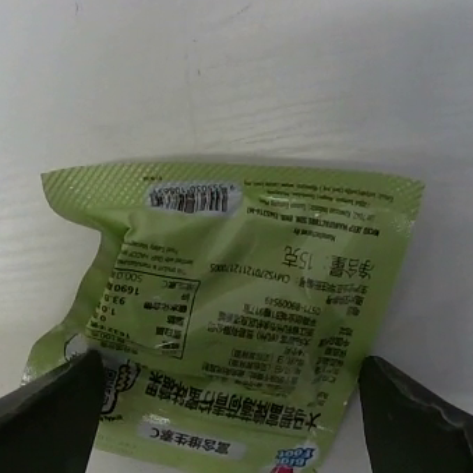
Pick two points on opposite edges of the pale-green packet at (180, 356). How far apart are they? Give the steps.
Actual size ≈ 8.5 cm
Opposite edges: (150, 461), (238, 165)
Apparent size = sqrt((238 - 150)^2 + (461 - 165)^2) = 309 px
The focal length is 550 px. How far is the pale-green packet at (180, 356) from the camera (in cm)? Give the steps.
Depth = focal length * actual size / apparent size = 550 * 8.5 / 309 = 15.1 cm
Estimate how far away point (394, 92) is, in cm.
12.9
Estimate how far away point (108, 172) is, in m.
0.14
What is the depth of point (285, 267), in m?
0.14
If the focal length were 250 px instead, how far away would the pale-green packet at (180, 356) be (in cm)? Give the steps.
Depth = focal length * actual size / apparent size = 250 * 8.5 / 309 = 6.9 cm
